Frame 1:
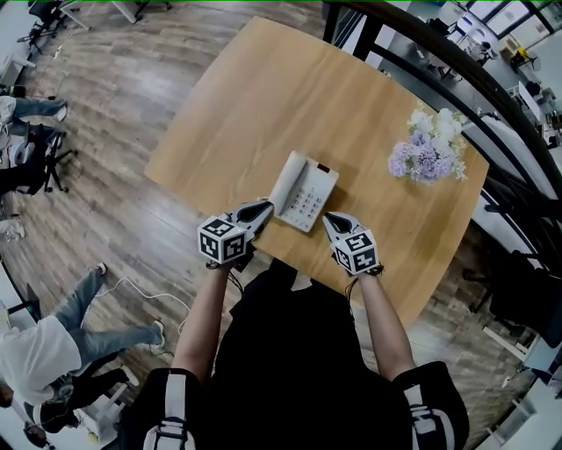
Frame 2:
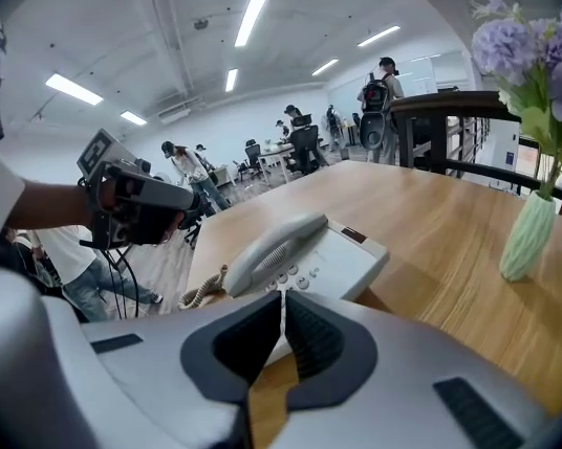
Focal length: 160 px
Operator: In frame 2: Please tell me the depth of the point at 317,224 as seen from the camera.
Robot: 9.7 inches
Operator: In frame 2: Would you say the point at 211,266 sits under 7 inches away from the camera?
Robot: No
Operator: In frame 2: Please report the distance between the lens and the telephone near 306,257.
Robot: 8.7 inches
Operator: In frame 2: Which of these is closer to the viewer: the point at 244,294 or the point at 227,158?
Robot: The point at 244,294
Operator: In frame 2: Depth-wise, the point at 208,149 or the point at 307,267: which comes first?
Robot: The point at 307,267
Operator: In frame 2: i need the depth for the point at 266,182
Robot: 150.9 inches
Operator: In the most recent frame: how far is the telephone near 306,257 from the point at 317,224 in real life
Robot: 2.3 inches
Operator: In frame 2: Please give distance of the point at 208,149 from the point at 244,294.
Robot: 203.9 inches
